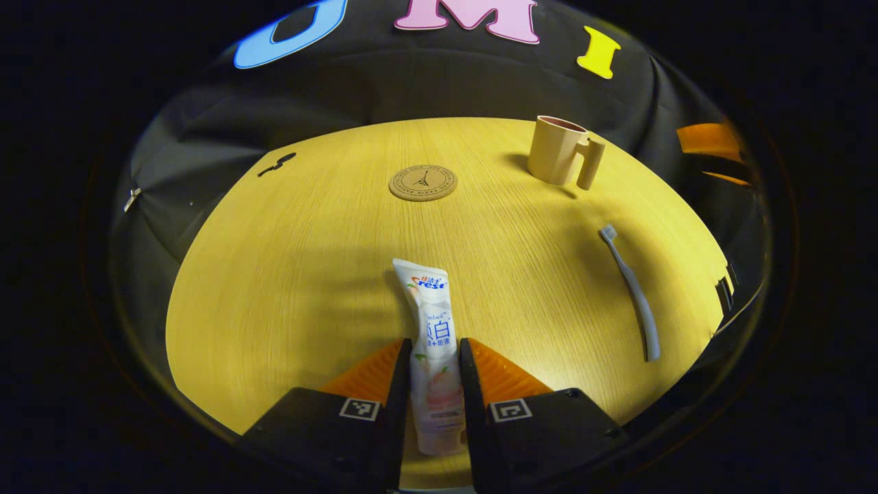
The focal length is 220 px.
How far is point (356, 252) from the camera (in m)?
0.20
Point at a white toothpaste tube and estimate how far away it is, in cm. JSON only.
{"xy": [437, 390], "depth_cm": 10.2}
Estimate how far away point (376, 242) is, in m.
0.20
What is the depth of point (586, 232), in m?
0.21
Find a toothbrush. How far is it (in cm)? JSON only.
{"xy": [608, 232], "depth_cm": 20.3}
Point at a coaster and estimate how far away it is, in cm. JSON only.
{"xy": [425, 182], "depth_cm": 26.7}
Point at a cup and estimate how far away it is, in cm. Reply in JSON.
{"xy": [559, 136], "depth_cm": 20.5}
